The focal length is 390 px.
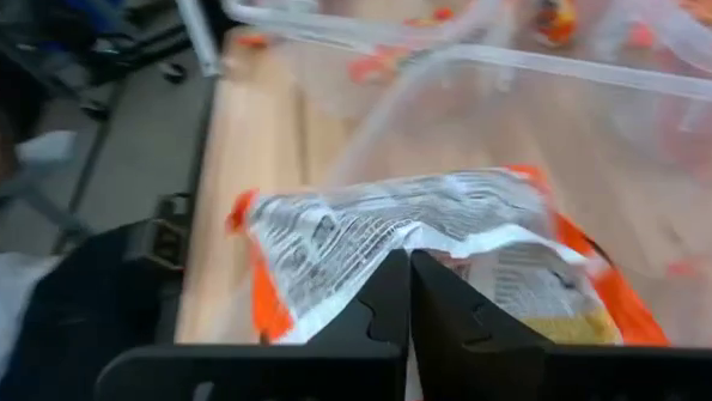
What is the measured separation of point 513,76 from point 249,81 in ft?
1.34

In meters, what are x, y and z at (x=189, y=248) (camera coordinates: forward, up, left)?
(0.416, -0.051, 0.176)

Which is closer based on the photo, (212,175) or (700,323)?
(700,323)

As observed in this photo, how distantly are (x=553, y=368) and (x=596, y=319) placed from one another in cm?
8.8

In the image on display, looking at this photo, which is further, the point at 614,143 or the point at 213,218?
the point at 213,218

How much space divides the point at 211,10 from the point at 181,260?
0.43m

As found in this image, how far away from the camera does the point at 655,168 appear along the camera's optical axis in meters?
0.28

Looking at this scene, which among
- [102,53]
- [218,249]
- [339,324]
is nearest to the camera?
[339,324]

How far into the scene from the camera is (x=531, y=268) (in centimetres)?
10.9

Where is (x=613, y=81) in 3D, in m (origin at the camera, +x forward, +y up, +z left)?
(0.171, 0.054, -0.116)

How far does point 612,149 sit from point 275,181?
31.3 centimetres

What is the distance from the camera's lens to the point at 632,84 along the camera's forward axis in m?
0.17

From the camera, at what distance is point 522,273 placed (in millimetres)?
109

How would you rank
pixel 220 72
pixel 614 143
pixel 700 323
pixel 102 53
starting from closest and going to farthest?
pixel 700 323 < pixel 614 143 < pixel 220 72 < pixel 102 53

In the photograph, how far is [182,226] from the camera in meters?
0.43

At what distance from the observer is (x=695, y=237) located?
25.0 cm

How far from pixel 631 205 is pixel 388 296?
28.0 centimetres

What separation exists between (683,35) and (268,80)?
447 mm

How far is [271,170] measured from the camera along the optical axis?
0.43 m

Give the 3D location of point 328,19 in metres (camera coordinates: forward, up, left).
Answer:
(0.294, 0.137, 0.021)

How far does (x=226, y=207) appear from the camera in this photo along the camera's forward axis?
426 mm

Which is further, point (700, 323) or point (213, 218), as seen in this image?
point (213, 218)

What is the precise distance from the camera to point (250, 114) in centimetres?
50.0
